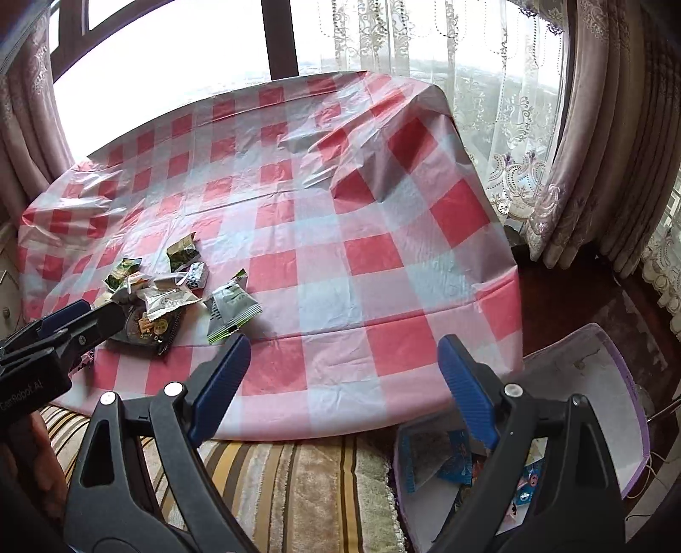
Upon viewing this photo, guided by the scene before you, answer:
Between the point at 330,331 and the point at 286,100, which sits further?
the point at 286,100

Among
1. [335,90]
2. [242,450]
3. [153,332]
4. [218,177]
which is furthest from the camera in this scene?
[335,90]

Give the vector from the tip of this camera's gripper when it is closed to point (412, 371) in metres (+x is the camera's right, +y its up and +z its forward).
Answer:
(0.053, -0.050, 0.065)

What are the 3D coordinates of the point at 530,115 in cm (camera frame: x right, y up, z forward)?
(64.0, 51.2, 62.4)

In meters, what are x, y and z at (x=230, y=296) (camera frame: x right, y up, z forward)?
(-0.106, -0.030, 0.226)

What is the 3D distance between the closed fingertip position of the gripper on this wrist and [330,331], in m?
0.101

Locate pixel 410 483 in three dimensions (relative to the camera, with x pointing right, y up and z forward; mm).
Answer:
(70, -236, 203)

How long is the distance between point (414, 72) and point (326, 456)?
79.7cm

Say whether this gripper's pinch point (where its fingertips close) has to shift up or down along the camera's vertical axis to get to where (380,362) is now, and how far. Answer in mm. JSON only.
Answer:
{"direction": "down", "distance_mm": 44}

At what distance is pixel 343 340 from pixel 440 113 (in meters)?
0.281

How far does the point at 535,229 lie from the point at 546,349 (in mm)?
941

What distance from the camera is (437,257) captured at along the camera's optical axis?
271mm

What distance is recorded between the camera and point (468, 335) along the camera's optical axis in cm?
21.1

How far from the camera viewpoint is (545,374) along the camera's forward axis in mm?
288

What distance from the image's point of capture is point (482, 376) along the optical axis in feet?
0.253

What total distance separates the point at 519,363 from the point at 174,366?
324mm

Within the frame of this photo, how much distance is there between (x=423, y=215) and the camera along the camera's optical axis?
292 millimetres

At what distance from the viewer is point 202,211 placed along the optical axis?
1.267ft

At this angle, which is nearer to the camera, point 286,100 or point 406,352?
point 406,352

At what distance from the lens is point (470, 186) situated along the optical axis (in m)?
0.246

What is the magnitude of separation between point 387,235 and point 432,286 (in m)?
0.087

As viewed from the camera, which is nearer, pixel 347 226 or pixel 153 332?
pixel 153 332

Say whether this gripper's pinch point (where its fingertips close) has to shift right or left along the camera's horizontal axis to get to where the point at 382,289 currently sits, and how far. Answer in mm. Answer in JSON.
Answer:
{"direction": "right", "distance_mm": 36}

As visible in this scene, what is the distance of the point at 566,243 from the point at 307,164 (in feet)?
3.497

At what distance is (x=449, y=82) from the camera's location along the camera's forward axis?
1.883 ft

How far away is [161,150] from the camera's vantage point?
18.13 inches

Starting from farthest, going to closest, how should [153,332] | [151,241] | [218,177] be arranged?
[218,177]
[151,241]
[153,332]
